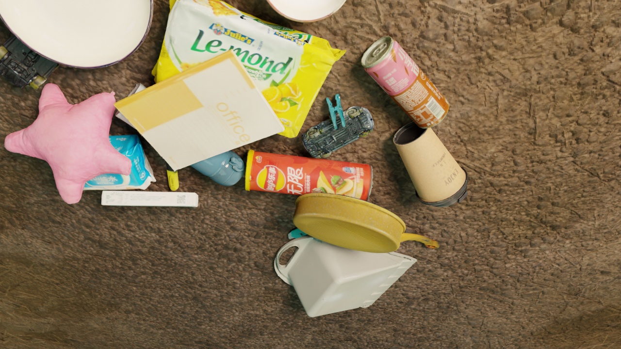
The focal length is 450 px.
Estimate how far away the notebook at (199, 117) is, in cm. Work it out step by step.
Edge pixels: (116, 103), (283, 129)
Real size parallel to the image plane ~ 24.8 cm
Size in the image = sqrt((283 - 116)**2 + (129 - 103)**2) = 169 px
Depth = focal length * real size / size in the image = 450 * 24.8 / 169 = 66.0 cm
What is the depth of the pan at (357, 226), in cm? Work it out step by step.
Edge pixels: (295, 210), (439, 246)
Real size parallel to the image plane ~ 27.7 cm
Size in the image = sqrt((439 - 295)**2 + (246 - 210)**2) = 148 px
Depth = focal length * real size / size in the image = 450 * 27.7 / 148 = 84.2 cm
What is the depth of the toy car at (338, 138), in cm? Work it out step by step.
Edge pixels: (305, 149), (371, 115)
Real size parallel to the image plane ~ 12.1 cm
Size in the image = sqrt((371 - 305)**2 + (149 - 115)**2) = 74 px
Depth = focal length * real size / size in the image = 450 * 12.1 / 74 = 73.6 cm
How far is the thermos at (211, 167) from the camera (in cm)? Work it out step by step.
Edge pixels: (128, 94), (241, 177)
Real size parallel to the image plane ~ 23.2 cm
Size in the image = sqrt((241 - 128)**2 + (177 - 94)**2) = 140 px
Depth = focal length * real size / size in the image = 450 * 23.2 / 140 = 74.6 cm
